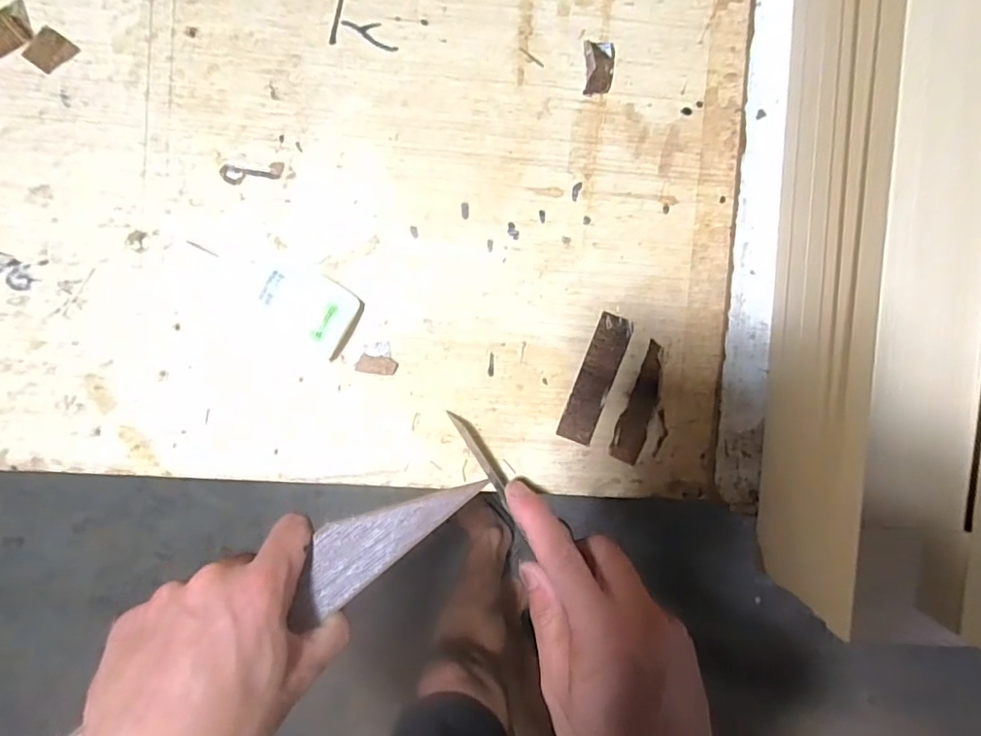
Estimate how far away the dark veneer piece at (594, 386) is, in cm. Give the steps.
Edges: (620, 316), (571, 440)
Real size ≈ 7.7 cm
Size in the image = √((620 - 571)² + (440 - 316)²) = 133 px
Focal length ≈ 560 px
Depth = focal length · real size / size in the image = 560 · 7.7 / 133 = 32.4 cm
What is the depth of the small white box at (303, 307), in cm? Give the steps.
Edges: (265, 276), (351, 335)
Real size ≈ 5.6 cm
Size in the image = √((351 - 265)² + (335 - 276)²) = 104 px
Depth = focal length · real size / size in the image = 560 · 5.6 / 104 = 30.2 cm
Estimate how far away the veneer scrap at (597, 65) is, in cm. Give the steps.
Edges: (599, 42), (598, 95)
Real size ≈ 2.9 cm
Size in the image = √((599 - 598)² + (95 - 42)²) = 53 px
Depth = focal length · real size / size in the image = 560 · 2.9 / 53 = 30.6 cm
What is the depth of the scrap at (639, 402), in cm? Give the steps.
Edges: (661, 345), (618, 460)
Real size ≈ 7.1 cm
Size in the image = √((661 - 618)² + (460 - 345)²) = 123 px
Depth = focal length · real size / size in the image = 560 · 7.1 / 123 = 32.3 cm
